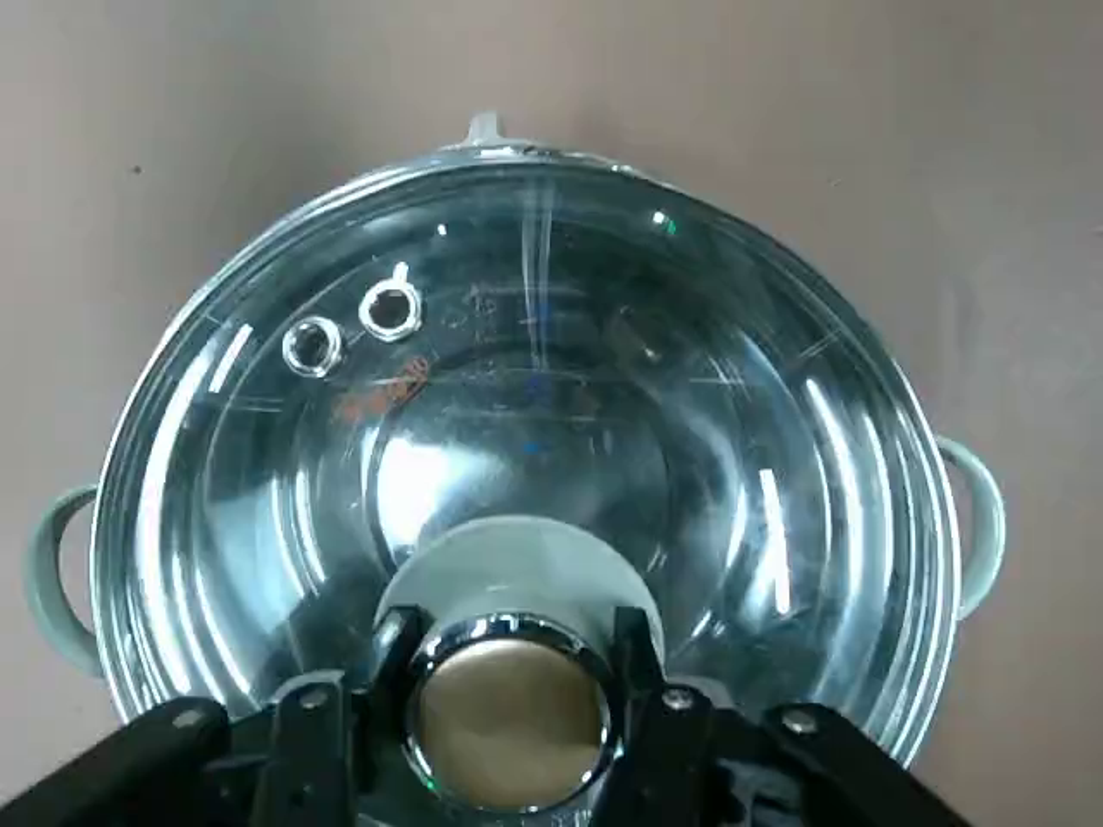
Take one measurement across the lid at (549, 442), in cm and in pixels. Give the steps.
Physical size ~ 23.4 cm
Endpoints: (123, 419), (940, 464)
Apparent size = sqrt((940 - 123)**2 + (464 - 419)**2) = 818 px
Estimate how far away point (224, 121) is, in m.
0.308
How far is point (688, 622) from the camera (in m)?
0.240
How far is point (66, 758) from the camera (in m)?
0.354
